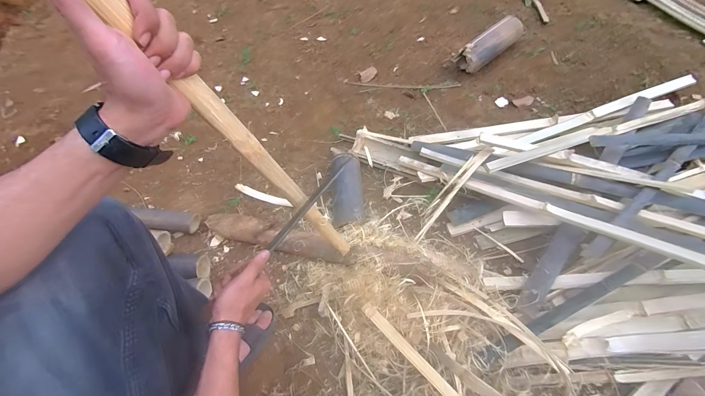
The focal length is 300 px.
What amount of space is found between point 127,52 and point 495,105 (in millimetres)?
1175

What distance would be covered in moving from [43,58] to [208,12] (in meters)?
0.711

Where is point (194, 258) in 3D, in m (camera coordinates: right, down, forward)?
(-0.388, 0.149, 0.732)

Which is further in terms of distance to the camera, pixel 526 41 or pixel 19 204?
pixel 526 41

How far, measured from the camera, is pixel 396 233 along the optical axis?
2.785 feet

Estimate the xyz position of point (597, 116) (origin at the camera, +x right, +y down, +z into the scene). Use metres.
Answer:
(0.821, -0.272, 1.001)

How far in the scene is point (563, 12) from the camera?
1401mm

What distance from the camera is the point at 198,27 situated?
1.387 meters

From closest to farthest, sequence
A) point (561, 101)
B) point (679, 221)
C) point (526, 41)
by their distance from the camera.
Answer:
point (679, 221) → point (561, 101) → point (526, 41)

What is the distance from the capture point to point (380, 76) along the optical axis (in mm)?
1220

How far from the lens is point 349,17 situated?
1.462 m

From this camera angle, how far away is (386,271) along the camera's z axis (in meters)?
0.731

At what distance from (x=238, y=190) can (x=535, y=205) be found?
0.828m

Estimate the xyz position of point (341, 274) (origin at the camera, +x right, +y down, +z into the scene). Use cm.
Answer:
(-2.6, 19.0, 74.0)

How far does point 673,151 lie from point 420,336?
2.971 feet

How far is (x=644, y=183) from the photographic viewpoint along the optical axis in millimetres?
781

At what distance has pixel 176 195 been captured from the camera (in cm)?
91.0

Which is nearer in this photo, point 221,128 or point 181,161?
point 221,128

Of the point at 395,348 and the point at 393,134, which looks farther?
the point at 393,134

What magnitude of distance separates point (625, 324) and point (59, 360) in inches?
38.94

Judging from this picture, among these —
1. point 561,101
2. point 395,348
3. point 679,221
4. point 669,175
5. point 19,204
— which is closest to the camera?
point 19,204

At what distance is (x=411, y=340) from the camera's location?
25.57 inches

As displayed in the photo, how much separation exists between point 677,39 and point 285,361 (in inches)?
76.64
